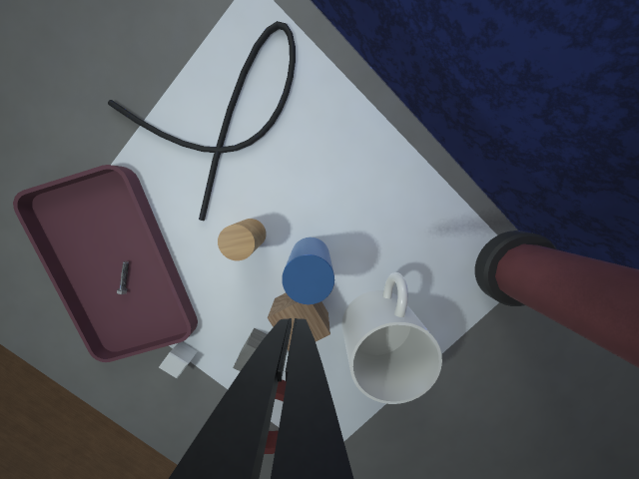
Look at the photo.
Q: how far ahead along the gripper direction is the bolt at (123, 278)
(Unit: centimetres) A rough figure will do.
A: 18 centimetres
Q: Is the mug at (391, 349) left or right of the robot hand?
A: Right
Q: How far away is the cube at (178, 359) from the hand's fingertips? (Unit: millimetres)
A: 260 millimetres
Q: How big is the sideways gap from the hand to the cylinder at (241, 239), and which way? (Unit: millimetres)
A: Left: 61 millimetres
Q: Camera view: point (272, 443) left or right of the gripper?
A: Left
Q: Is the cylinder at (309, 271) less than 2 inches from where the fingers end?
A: Nope
